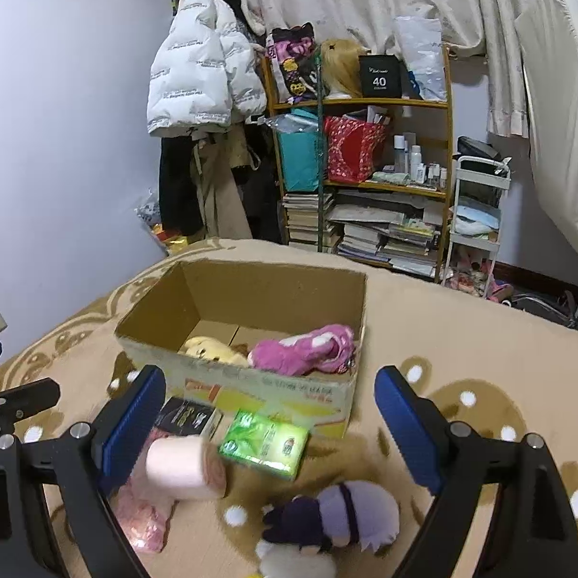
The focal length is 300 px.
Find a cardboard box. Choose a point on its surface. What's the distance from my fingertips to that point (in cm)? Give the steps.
Where the fingertips would meet: pixel (272, 370), depth ≈ 12.9 cm
Cardboard box: pixel (230, 302), depth ≈ 39.6 cm
Ahead = object depth − fingertip depth = 39.6 − 12.9 = 26.7 cm
Right of the fingertips ≈ -5.5 cm
Down from the fingertips ≈ -1.8 cm
Distance = √(ahead² + right² + down²) = √(26.7² + (-5.5)² + (-1.8)²) = 27.3 cm
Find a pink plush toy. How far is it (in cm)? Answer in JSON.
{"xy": [325, 350], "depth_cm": 29.6}
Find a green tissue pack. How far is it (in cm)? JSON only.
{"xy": [256, 440], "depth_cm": 25.1}
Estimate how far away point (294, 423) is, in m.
0.269
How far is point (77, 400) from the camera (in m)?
0.334
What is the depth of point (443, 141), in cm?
92.7
